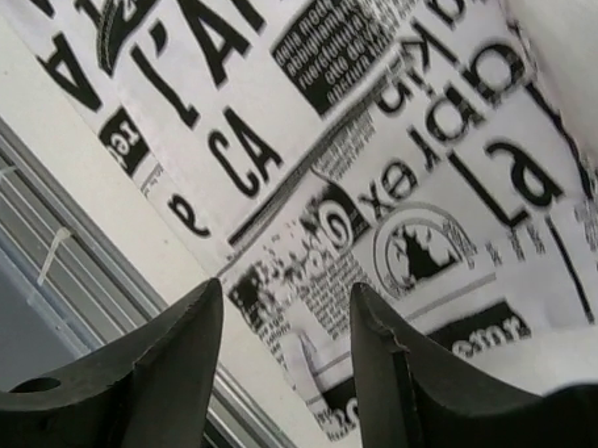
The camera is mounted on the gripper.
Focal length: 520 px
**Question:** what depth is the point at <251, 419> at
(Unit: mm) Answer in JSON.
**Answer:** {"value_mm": 347}

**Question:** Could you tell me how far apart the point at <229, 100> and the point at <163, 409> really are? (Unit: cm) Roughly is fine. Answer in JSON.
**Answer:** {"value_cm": 19}

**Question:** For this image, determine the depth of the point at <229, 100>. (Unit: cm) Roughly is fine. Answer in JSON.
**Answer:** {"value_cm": 26}

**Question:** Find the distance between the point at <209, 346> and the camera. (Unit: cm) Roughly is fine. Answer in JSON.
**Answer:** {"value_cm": 13}

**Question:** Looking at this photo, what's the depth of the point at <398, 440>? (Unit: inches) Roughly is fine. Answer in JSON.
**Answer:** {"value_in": 3}

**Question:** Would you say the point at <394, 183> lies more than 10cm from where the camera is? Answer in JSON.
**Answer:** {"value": true}

